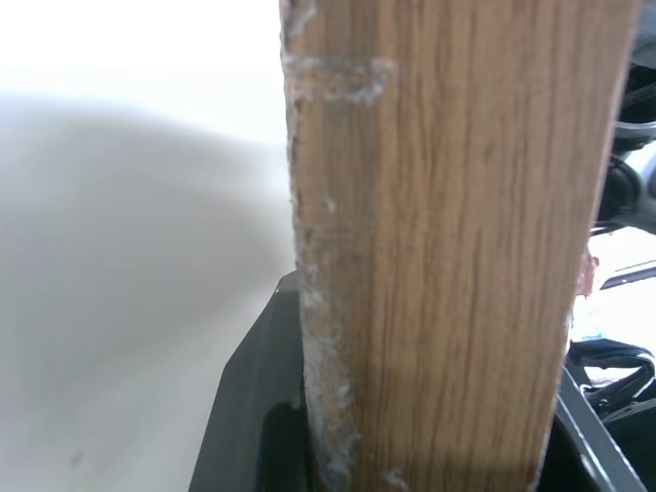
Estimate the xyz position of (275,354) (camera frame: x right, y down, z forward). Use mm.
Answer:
(-8, 17, 65)

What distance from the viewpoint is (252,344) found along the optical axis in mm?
68

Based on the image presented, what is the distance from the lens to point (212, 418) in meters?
0.06

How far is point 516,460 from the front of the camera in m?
0.06

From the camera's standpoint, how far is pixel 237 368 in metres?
0.07

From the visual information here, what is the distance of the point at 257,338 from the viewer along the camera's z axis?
69 millimetres

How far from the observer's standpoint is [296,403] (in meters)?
0.06

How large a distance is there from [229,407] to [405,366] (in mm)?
27

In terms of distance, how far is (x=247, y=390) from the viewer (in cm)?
6.1

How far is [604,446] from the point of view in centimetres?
6.0

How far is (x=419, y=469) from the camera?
0.06 meters

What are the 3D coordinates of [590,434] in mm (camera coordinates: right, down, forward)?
(40, 28, 61)

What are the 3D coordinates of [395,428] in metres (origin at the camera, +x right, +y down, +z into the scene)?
(0.010, 0.026, 0.058)
